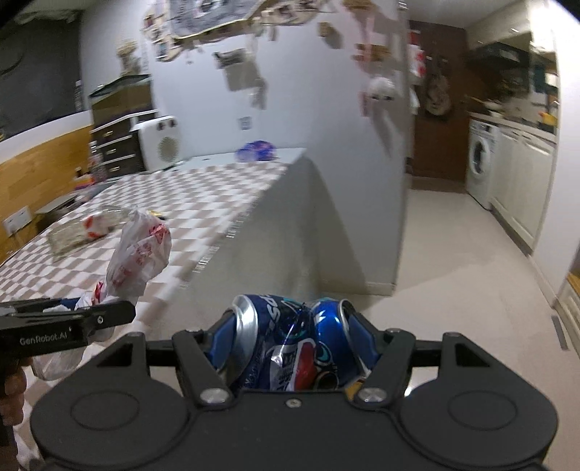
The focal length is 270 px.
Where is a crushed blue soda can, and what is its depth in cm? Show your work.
Position in the image: (289, 345)
Edge pixels: (233, 343), (349, 341)
Apparent span = sqrt((349 - 233)**2 + (343 - 341)**2) = 116 px
Actual span ~ 5.2 cm
Depth = focal length * actual span / apparent span = 270 * 5.2 / 116 = 12.1 cm
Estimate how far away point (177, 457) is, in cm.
3.5
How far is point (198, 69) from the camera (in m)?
0.956
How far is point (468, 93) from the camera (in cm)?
219.4
